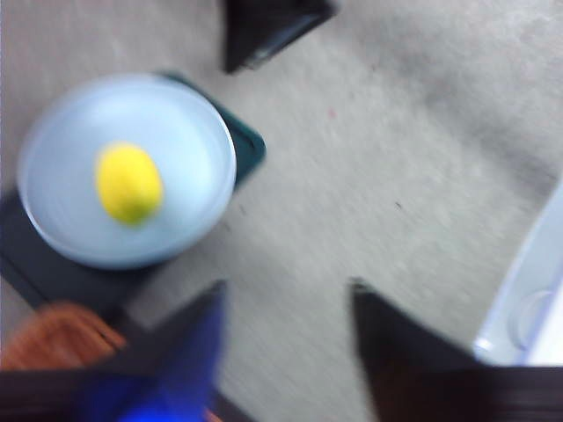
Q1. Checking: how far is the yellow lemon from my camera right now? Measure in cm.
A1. Somewhere near 35.7 centimetres.

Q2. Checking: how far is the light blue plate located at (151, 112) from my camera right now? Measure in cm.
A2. Somewhere near 45.0 centimetres.

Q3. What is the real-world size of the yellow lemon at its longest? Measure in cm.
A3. That's around 7.8 centimetres.

